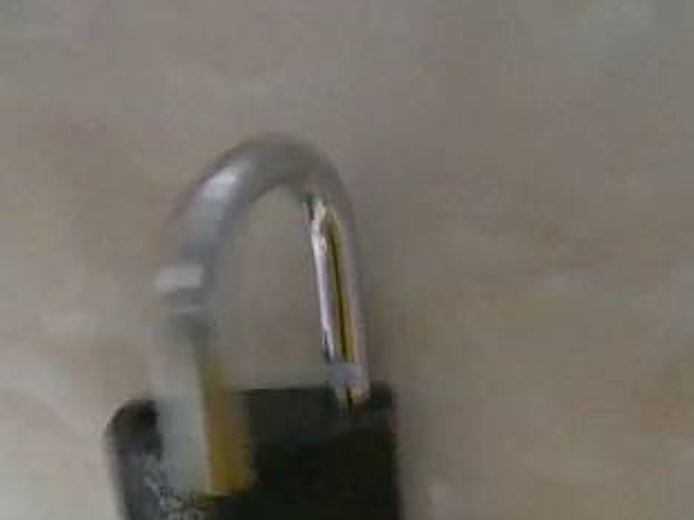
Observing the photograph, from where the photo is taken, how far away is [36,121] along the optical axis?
100 mm

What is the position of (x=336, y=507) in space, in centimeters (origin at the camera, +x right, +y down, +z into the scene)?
(-0.1, 2.6, 9.3)

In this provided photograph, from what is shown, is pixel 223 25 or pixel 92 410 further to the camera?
pixel 92 410

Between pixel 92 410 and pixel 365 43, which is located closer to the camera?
pixel 365 43

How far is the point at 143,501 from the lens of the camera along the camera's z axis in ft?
0.32

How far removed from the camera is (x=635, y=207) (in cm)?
8.5

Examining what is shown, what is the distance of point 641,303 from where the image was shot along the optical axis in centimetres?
8.7

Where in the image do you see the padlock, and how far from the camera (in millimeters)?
[310,501], 93 millimeters

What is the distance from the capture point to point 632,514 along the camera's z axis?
0.310ft

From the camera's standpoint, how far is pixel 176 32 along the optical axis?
9.2 centimetres

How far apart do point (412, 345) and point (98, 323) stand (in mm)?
39

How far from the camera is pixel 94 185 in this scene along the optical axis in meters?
0.10

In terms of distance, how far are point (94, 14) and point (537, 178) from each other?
0.165ft

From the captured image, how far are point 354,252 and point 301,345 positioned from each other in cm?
1.3

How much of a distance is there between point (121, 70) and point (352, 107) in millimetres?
27

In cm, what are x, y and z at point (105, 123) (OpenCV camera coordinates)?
(-2.7, -1.5, 9.8)

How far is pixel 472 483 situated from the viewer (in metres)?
0.10
